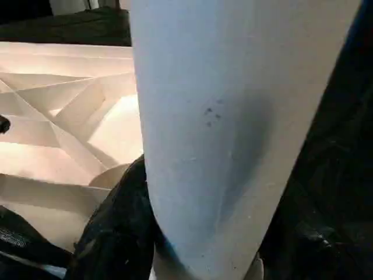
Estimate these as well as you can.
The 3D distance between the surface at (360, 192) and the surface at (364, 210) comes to 1.8 cm.
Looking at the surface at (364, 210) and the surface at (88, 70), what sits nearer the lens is the surface at (364, 210).
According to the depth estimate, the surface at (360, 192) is 19.2 cm from the camera.
